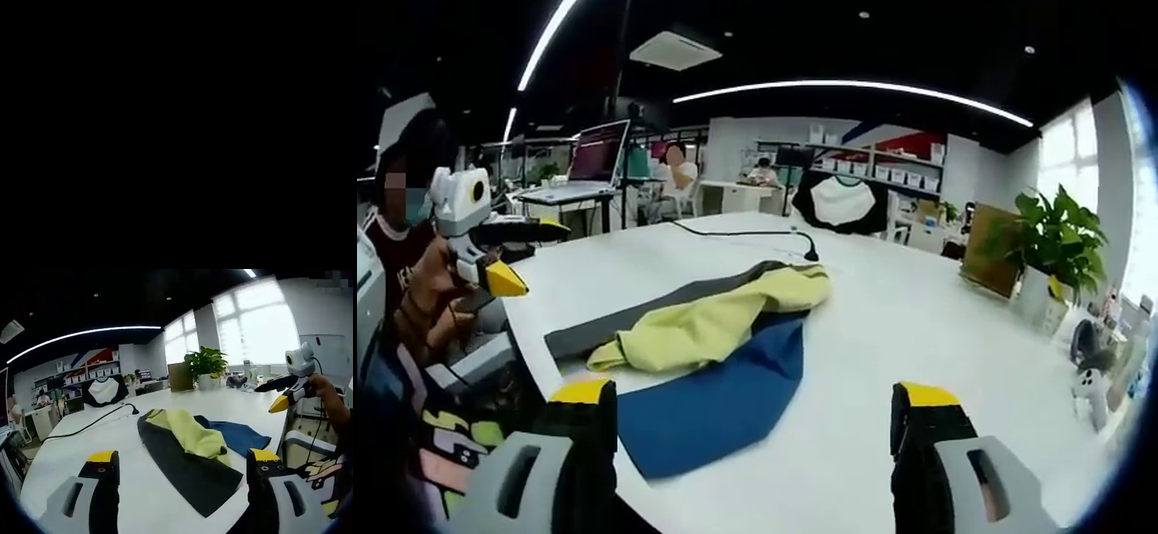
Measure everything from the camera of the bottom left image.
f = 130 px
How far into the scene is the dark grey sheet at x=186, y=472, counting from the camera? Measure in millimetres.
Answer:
197mm
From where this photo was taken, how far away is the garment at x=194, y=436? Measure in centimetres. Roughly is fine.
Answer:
27cm
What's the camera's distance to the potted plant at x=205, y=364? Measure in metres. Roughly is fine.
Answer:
0.96m
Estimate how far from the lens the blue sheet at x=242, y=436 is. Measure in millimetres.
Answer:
271mm
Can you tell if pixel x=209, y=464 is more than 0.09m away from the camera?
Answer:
Yes
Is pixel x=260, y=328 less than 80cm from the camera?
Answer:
No
